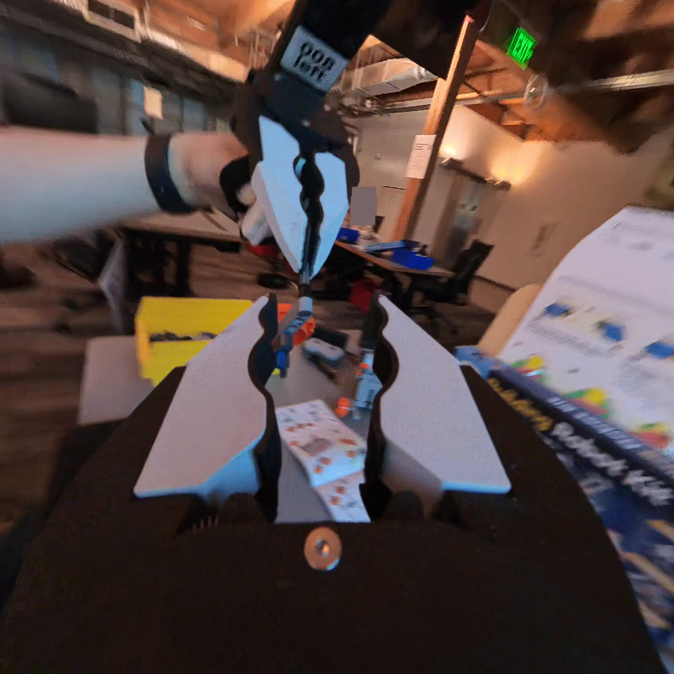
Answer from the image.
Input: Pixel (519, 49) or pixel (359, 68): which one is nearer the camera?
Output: pixel (519, 49)
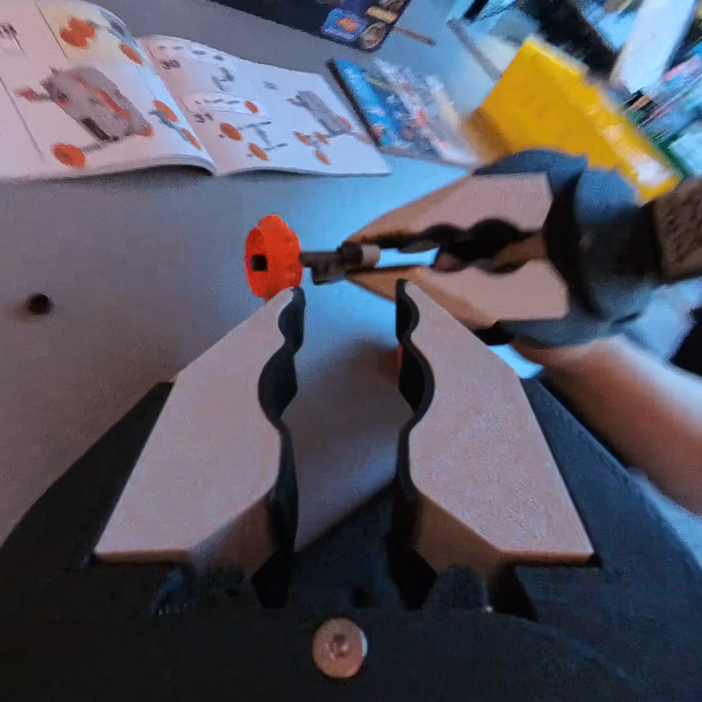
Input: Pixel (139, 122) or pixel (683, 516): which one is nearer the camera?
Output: pixel (139, 122)
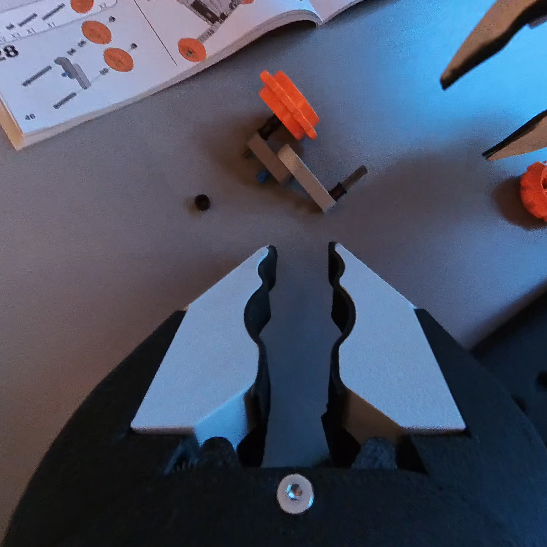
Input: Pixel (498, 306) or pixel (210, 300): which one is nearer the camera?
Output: pixel (210, 300)
